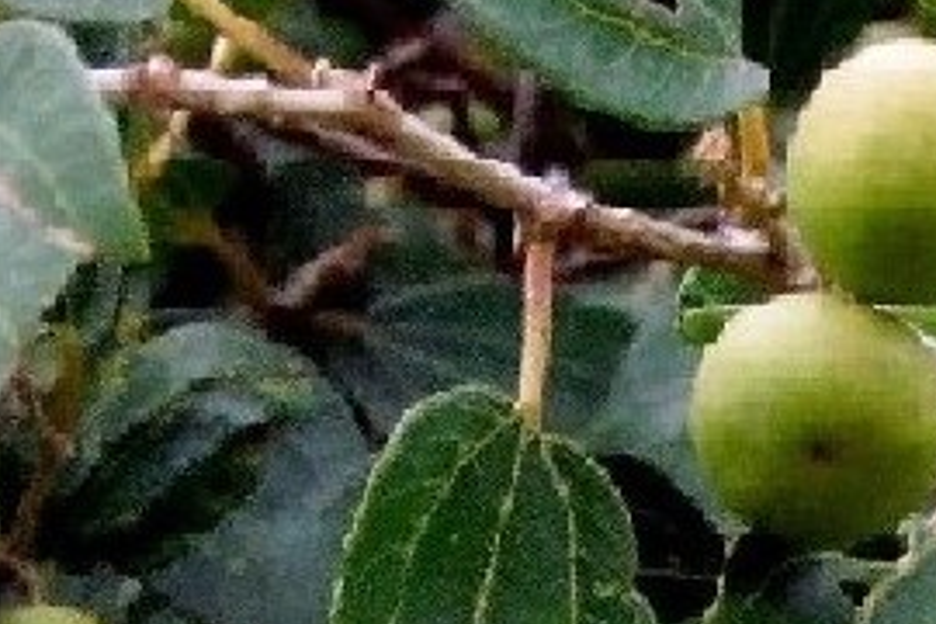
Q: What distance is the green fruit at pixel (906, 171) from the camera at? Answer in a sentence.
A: The camera is separated from the green fruit at pixel (906, 171) by 39.1 centimetres.
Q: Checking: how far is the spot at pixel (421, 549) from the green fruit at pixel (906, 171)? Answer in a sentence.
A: Measured point to point, the spot at pixel (421, 549) and the green fruit at pixel (906, 171) are 4.5 centimetres apart.
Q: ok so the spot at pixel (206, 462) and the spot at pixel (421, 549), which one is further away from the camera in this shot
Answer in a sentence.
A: From the camera's viewpoint, the farther of the spot at pixel (206, 462) and the spot at pixel (421, 549) is the spot at pixel (206, 462).
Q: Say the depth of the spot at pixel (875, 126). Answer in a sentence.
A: The spot at pixel (875, 126) appears at a camera distance of 39.3 centimetres.
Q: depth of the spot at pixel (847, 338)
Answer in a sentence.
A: The spot at pixel (847, 338) sits 39.8 centimetres from the camera.
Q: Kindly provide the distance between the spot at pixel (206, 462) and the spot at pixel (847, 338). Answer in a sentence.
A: The straight-line distance between the spot at pixel (206, 462) and the spot at pixel (847, 338) is 15.3 centimetres.
